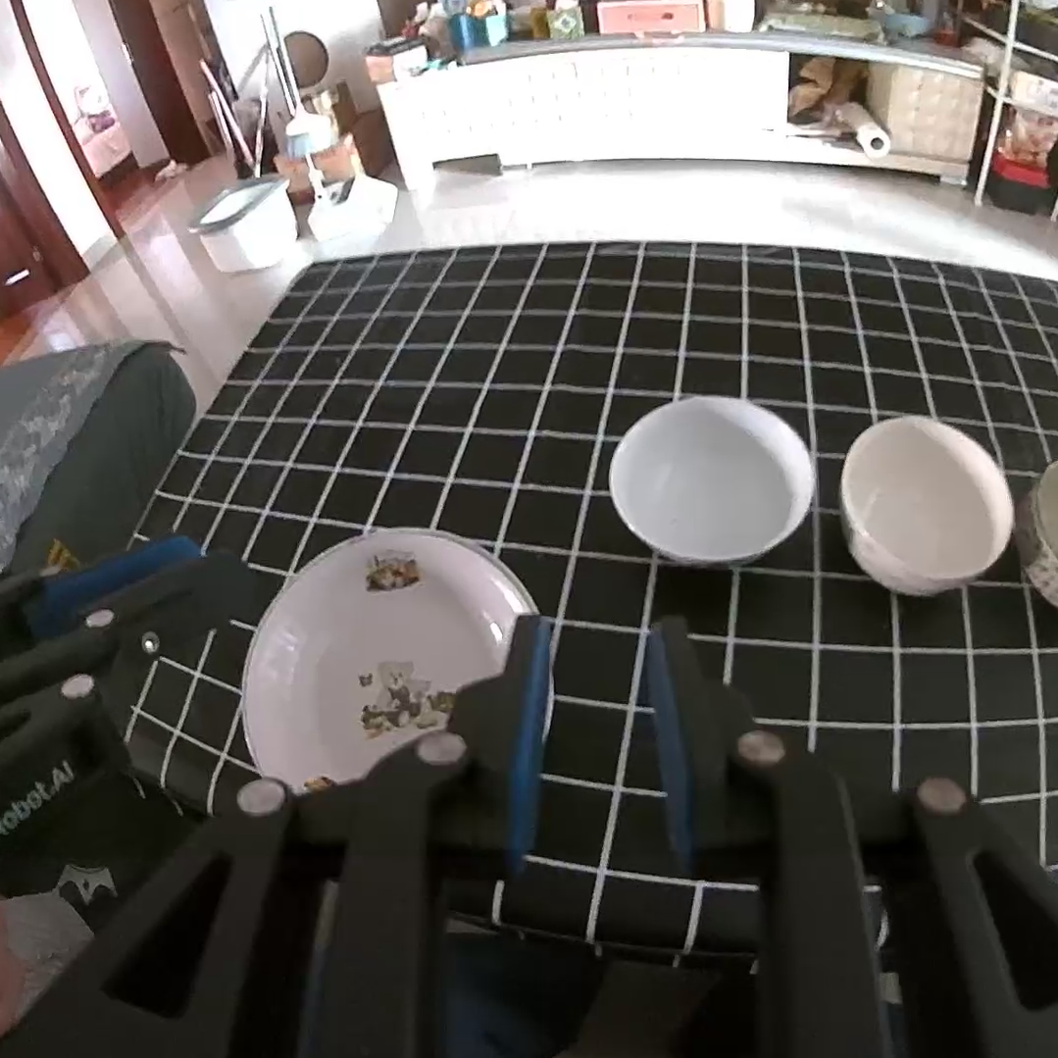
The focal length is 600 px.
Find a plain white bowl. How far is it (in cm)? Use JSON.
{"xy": [714, 479], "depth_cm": 36.8}
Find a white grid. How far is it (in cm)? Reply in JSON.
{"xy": [812, 293], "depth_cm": 50.4}
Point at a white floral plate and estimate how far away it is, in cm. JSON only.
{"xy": [371, 638], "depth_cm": 32.5}
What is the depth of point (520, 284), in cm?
55.1
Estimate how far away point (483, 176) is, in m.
1.643
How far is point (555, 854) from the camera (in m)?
0.267
